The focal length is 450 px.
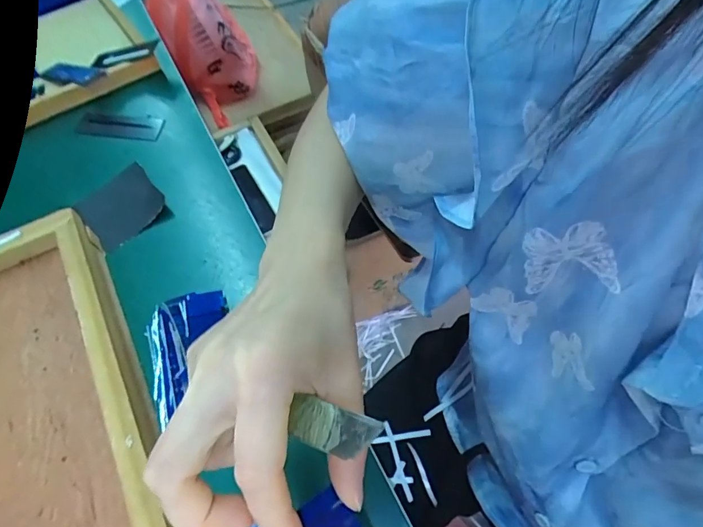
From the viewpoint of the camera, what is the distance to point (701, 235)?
0.188 m

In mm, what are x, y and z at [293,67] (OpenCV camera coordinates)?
(-136, -463, 1066)

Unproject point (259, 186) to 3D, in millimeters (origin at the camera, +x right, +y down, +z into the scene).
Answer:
(-162, -136, 792)

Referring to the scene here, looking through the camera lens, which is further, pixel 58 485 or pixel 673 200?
pixel 58 485

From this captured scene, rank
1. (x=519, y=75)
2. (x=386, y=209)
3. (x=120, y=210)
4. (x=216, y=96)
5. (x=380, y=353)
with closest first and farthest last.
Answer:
(x=519, y=75)
(x=386, y=209)
(x=120, y=210)
(x=216, y=96)
(x=380, y=353)

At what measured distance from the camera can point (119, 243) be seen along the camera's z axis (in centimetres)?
39.4

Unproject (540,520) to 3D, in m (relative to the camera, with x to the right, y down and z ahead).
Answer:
(0.136, 0.185, 0.324)

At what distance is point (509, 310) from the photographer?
26.4 centimetres

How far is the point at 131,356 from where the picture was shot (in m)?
0.319

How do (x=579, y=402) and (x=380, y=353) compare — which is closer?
(x=579, y=402)

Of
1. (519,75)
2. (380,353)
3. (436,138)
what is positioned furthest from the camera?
(380,353)

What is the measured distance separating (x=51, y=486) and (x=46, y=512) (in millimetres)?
14

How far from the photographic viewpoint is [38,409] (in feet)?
0.975

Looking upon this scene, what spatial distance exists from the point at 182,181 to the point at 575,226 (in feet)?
1.111

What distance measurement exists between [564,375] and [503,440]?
3.48 inches

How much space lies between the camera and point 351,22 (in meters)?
0.244

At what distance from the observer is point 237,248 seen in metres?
0.380

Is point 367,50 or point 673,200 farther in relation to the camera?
point 367,50

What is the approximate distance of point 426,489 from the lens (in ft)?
1.491

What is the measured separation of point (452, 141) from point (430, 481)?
1.195ft

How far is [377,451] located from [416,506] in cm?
6.5

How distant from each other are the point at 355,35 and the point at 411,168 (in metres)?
0.077

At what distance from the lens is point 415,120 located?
0.223m
